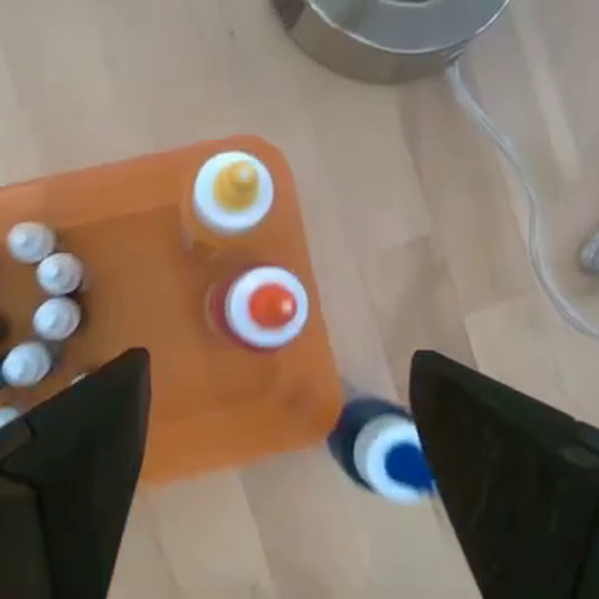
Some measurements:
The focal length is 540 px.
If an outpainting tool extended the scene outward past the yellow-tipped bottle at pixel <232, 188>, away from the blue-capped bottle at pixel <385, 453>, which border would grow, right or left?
left
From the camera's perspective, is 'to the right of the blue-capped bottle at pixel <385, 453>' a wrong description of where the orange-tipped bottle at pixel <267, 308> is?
yes
